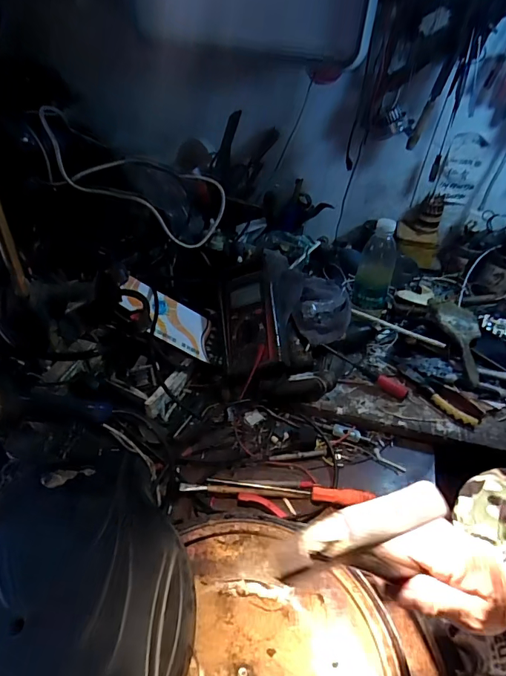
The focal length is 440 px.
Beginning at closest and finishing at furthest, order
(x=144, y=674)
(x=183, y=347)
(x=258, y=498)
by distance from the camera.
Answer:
(x=144, y=674) → (x=258, y=498) → (x=183, y=347)

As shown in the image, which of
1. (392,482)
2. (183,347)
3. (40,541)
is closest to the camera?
(40,541)

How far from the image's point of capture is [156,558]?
42.8 centimetres

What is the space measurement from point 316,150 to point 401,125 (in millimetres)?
199

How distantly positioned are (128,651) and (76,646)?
4.8cm

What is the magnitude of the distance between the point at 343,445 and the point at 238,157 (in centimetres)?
69.6

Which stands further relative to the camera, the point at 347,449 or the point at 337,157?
the point at 337,157

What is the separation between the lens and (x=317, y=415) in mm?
715

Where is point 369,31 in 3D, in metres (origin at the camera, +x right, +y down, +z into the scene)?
(0.192, -0.507, 0.730)

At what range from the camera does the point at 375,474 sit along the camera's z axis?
0.666m

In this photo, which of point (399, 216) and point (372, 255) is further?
point (399, 216)

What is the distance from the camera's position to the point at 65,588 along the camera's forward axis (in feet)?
1.360

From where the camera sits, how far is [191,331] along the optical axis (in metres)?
0.756

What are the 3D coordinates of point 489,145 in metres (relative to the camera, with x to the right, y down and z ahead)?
(0.495, -0.402, 0.922)

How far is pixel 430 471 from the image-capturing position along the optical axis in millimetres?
683

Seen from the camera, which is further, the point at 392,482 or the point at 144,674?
the point at 392,482

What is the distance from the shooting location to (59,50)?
0.992 m

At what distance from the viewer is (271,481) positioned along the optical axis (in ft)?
2.051

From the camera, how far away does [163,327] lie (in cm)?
72.7

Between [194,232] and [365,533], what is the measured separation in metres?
0.788

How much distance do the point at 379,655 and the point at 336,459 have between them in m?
0.286

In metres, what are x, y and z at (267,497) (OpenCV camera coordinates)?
(0.020, 0.222, 0.607)

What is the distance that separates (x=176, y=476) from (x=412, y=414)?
394mm
